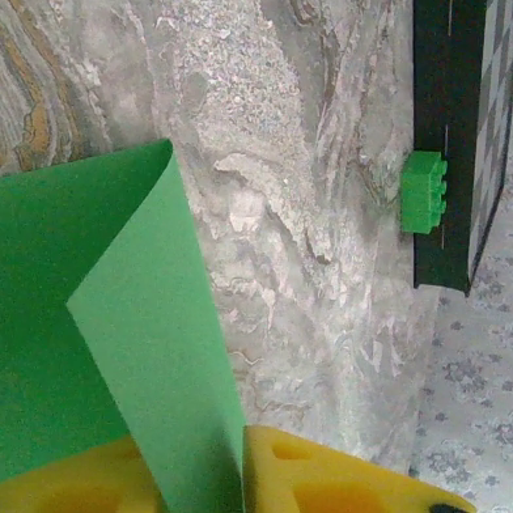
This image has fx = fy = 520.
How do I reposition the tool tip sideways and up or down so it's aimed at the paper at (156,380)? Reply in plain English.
In the wrist camera view, aligning the jaws with the paper at (156,380) takes a move of 0.3 inches to the left and 1.2 inches up.
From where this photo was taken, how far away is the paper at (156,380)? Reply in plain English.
The distance between the lens and the paper at (156,380) is 2.6 inches.
